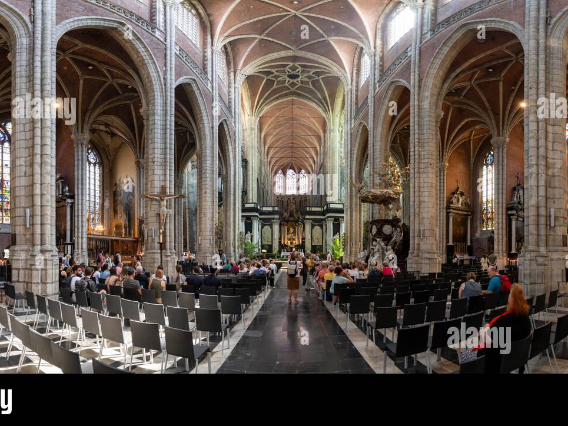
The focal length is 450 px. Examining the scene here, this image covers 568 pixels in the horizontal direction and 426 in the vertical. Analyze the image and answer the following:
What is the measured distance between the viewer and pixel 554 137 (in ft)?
44.1

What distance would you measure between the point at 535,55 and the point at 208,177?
59.0 ft

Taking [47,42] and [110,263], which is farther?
[110,263]

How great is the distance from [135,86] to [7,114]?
12.8m

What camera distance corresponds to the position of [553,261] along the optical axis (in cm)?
1321

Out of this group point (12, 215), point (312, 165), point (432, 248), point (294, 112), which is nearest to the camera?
point (12, 215)

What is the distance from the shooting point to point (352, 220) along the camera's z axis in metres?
33.0

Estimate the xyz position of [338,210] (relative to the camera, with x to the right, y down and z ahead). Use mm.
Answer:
(5995, -285, 49300)

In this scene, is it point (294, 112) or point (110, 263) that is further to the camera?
point (294, 112)

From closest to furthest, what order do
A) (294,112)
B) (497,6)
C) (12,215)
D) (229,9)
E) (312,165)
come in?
(12,215)
(497,6)
(229,9)
(294,112)
(312,165)

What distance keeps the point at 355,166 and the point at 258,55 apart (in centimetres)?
1099

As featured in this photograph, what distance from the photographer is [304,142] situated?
65.1 meters

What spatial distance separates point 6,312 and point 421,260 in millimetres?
16126

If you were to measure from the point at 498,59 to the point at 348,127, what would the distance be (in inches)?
574

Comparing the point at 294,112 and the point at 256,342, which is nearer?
the point at 256,342

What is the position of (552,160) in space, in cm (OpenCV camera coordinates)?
(814, -158, 1341)

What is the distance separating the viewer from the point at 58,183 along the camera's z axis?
31.3m

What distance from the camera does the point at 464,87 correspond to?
2607cm

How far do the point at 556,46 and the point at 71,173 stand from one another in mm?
29914

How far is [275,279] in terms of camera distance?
76.6ft

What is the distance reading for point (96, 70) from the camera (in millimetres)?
24599

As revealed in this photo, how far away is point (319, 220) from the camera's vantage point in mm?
52484

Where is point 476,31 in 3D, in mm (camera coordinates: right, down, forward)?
(7757, -7311, 17962)
